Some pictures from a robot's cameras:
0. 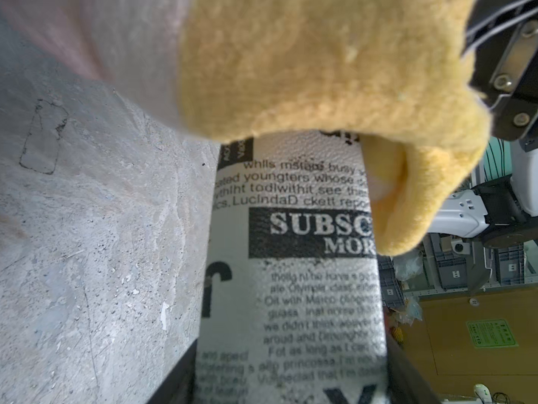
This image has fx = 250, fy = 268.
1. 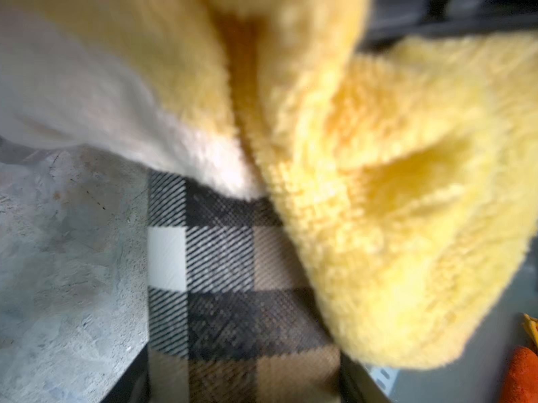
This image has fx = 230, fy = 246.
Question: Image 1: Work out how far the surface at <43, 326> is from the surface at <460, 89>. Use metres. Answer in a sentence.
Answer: Going straight from the surface at <43, 326> to the surface at <460, 89> covers 0.215 metres.

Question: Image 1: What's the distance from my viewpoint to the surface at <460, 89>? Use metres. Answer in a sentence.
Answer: Along the camera's viewing axis, the surface at <460, 89> is 0.047 metres out.

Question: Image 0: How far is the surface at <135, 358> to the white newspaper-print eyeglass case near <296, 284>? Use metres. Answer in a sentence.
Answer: The direct distance between the surface at <135, 358> and the white newspaper-print eyeglass case near <296, 284> works out to 0.193 metres.

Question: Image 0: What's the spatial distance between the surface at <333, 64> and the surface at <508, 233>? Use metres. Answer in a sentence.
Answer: Measured in 3D, the distance from the surface at <333, 64> to the surface at <508, 233> is 0.463 metres.

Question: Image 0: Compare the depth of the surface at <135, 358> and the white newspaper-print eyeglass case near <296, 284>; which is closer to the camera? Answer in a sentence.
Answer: Between the surface at <135, 358> and the white newspaper-print eyeglass case near <296, 284>, the one more in the foreground is the white newspaper-print eyeglass case near <296, 284>.

